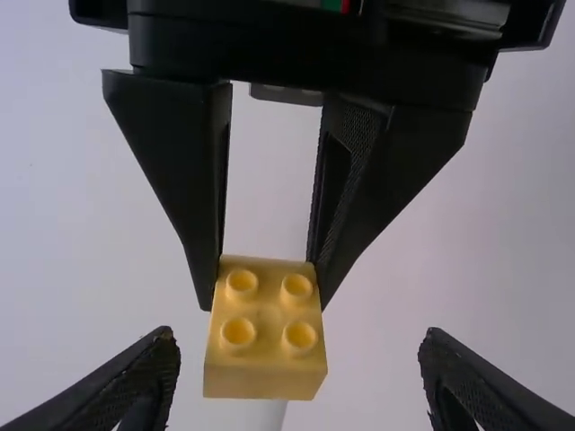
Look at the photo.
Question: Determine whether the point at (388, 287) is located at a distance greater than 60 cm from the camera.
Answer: no

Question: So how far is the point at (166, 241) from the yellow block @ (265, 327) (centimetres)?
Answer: roughly 37.5 cm

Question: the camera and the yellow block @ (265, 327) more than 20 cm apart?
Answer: no

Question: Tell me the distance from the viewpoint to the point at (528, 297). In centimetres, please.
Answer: About 20.3 cm.

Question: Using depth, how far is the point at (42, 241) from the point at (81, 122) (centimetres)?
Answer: Somewhere around 15.3 cm.

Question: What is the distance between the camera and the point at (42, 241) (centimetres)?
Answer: It's roughly 42.1 cm from the lens.

